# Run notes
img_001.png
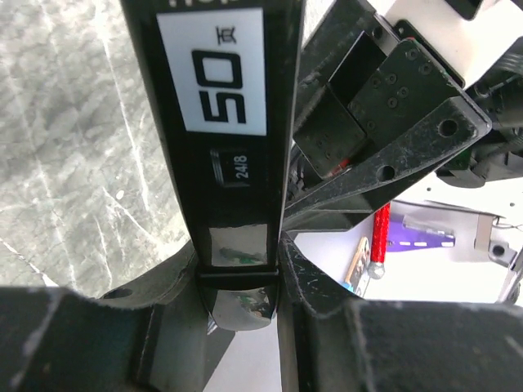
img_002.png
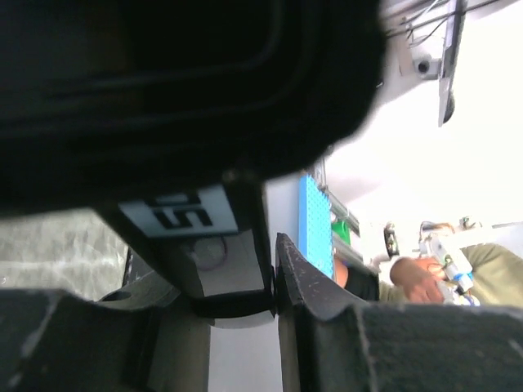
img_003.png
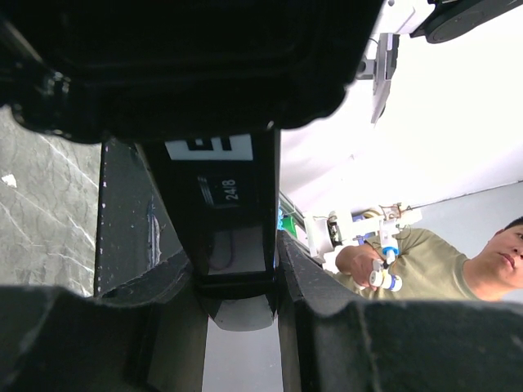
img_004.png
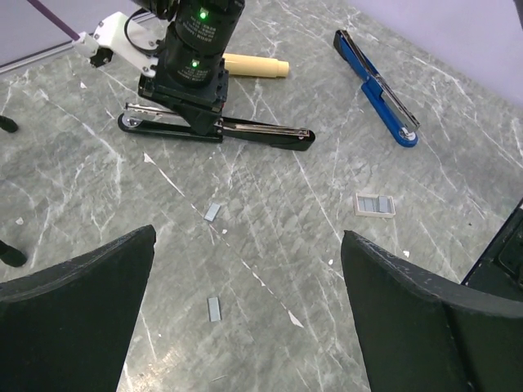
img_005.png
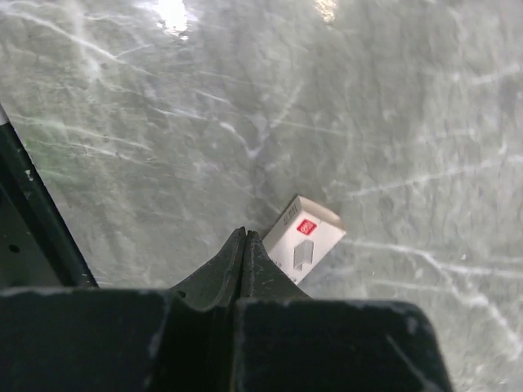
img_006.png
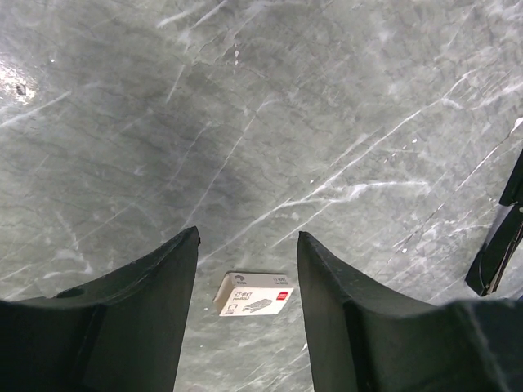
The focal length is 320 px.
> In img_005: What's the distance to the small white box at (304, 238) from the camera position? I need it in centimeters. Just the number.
17.5
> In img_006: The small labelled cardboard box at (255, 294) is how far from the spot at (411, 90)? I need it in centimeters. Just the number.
18.3
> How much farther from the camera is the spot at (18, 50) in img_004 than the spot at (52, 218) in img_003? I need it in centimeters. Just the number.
31.7
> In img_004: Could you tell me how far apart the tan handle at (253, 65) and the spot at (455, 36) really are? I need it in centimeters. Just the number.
43.7
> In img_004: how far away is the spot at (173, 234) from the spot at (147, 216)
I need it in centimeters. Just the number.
4.5
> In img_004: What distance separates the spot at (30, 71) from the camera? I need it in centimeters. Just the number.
53.5
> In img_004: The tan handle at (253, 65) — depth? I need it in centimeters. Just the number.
55.5
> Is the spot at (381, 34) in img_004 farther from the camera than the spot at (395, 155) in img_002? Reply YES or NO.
NO
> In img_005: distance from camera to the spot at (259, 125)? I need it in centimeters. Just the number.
15.9
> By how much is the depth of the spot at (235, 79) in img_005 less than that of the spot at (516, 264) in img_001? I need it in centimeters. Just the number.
41.7
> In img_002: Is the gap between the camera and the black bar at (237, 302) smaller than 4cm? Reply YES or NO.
NO
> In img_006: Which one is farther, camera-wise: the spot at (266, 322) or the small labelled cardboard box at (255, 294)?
spot at (266, 322)
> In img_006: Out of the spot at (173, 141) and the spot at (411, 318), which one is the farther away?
spot at (173, 141)
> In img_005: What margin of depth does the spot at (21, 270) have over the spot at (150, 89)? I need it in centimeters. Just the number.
4.7
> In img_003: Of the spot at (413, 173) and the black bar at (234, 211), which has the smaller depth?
black bar at (234, 211)
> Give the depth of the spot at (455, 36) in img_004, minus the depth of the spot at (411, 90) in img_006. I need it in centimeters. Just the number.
42.8
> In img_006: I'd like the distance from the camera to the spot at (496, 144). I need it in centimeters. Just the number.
30.2
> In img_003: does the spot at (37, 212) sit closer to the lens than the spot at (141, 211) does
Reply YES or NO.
YES
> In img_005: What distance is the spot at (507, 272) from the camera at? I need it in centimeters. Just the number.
21.2
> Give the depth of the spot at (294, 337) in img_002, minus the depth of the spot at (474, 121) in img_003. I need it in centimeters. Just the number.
-118.1
